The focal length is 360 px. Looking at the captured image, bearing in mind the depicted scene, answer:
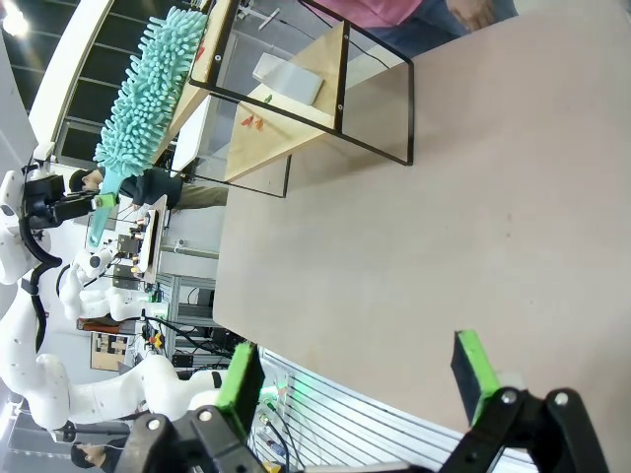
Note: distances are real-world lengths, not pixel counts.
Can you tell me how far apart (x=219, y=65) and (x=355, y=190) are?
1.165ft

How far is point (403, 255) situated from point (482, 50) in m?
0.349

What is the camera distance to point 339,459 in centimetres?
74.8

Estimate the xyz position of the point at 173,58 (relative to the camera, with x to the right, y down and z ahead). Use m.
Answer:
(-0.211, -0.271, 0.443)

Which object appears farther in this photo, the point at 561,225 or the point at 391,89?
the point at 391,89

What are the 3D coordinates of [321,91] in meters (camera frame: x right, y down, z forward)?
(0.008, -0.226, 0.494)

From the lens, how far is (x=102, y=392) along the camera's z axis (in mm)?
722

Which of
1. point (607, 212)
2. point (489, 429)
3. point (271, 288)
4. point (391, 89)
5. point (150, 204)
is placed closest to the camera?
point (489, 429)

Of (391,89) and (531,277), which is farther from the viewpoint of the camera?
(391,89)

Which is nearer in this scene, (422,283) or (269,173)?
(422,283)

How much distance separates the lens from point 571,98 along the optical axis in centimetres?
33.1

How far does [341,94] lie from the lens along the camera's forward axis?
0.465 metres

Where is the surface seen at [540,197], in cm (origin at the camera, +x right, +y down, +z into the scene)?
(26.8, -5.5, 36.4)

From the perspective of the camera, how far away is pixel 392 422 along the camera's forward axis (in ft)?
2.127

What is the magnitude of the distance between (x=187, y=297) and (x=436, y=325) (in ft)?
9.388

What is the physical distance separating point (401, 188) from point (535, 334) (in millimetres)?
311

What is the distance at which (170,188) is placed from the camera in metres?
2.164

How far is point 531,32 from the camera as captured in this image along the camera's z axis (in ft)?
1.229

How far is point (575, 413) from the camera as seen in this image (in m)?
0.076

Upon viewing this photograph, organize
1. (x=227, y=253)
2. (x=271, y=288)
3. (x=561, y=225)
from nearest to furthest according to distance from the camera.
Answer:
(x=561, y=225) → (x=271, y=288) → (x=227, y=253)

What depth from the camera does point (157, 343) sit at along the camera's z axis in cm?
208.9

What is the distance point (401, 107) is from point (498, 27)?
22.5 cm

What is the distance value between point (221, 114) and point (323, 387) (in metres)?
1.670
